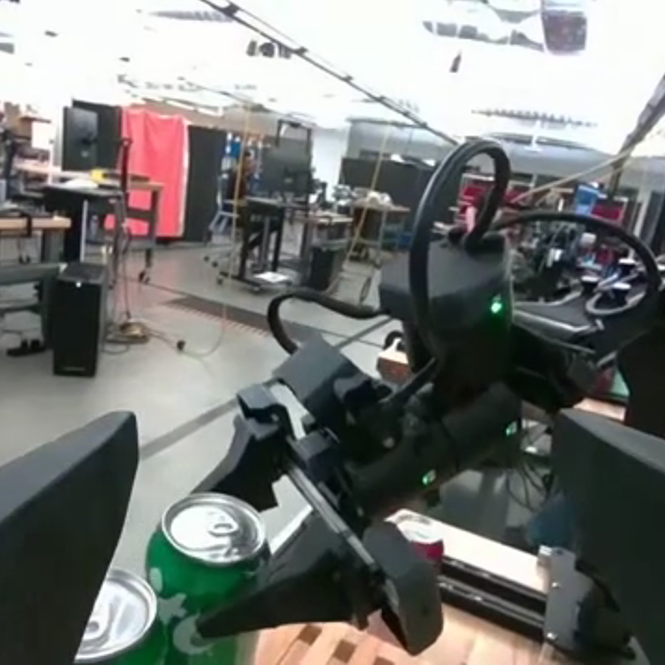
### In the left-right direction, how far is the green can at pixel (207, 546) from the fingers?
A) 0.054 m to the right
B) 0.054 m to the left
B) 0.054 m to the left

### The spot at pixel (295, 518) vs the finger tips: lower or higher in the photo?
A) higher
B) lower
B) lower

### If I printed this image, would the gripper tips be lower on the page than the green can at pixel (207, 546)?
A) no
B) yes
A) no

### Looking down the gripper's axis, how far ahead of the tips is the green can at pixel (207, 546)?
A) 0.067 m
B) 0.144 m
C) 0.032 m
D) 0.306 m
B) 0.144 m

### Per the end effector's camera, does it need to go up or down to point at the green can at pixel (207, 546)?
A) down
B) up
A) down

